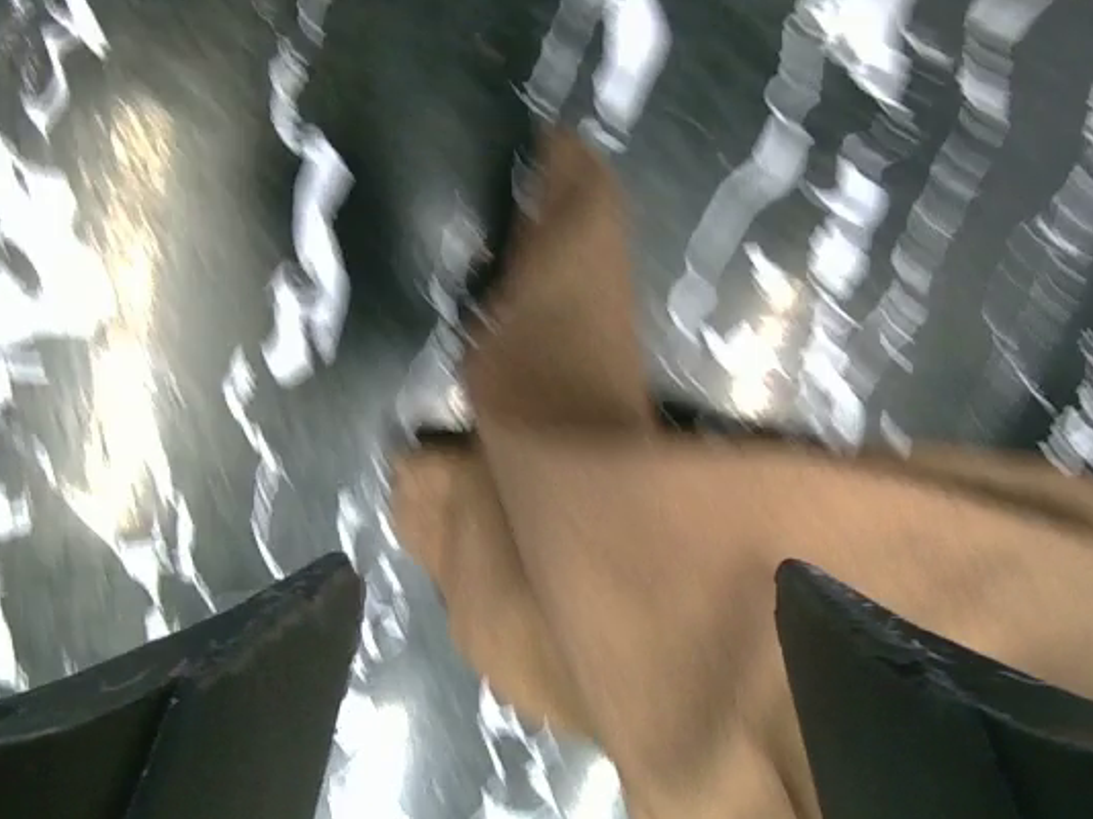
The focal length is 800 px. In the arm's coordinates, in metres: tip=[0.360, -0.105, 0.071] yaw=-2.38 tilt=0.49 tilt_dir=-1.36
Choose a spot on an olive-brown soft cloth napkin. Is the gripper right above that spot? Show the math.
Olive-brown soft cloth napkin: at (602, 549)
Where the gripper would land: (519, 472)
Gap right in the picture ~ 0.020 m
Gap up in the picture ~ -0.021 m
Picture right, in the arm's axes = (cos(yaw), sin(yaw)) = (cos(-2.38), sin(-2.38)) = (-0.724, -0.690)
Picture up, in the arm's axes = (-sin(yaw), cos(yaw)) = (0.690, -0.724)
Move = gap right * picture right + gap up * picture up = 0.020 * (-0.724, -0.690) + (-0.021) * (0.690, -0.724) = (-0.029, 0.001) m
New position = tip + move = (0.360, -0.105) + (-0.029, 0.001) = (0.331, -0.104) m
Length of the move = sqrt((-0.029)**2 + 0.001**2) = 0.029 m
Lined up (within 0.02 m)? 0.029 >= 0.02, so no
